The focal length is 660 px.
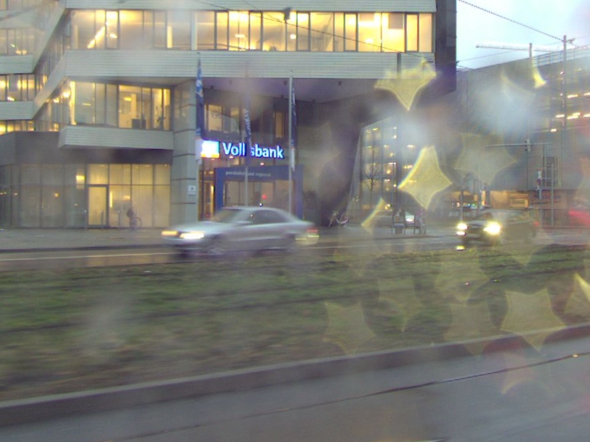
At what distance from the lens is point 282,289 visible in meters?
10.5

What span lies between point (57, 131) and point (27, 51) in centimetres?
1832

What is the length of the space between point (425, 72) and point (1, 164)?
26.5 m

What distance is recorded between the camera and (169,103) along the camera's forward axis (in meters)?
38.9

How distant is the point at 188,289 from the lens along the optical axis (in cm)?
1048

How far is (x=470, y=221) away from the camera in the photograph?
2819 cm

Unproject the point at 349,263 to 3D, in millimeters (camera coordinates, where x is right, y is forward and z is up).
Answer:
(1229, 15287, -942)

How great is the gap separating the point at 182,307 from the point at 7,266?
20.7ft

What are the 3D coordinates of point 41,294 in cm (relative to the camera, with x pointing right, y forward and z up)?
(-377, 961, -106)

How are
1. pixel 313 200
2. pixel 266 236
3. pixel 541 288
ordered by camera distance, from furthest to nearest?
pixel 313 200 > pixel 266 236 > pixel 541 288

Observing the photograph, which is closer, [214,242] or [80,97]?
[214,242]

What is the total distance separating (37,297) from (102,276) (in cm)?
303

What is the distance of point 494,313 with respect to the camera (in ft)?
27.6

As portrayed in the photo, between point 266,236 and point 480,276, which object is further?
point 266,236

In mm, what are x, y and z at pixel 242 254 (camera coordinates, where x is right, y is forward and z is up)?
(-1385, 17045, -837)

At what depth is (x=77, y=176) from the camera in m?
39.2

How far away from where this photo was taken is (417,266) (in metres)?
14.4

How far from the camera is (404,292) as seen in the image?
398 inches

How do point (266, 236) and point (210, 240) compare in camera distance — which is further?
point (266, 236)

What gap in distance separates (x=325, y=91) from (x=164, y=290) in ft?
112

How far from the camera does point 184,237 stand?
1895cm

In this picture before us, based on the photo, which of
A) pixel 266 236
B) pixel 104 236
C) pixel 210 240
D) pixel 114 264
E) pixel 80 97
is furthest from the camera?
pixel 80 97

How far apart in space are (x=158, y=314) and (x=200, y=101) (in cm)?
1857
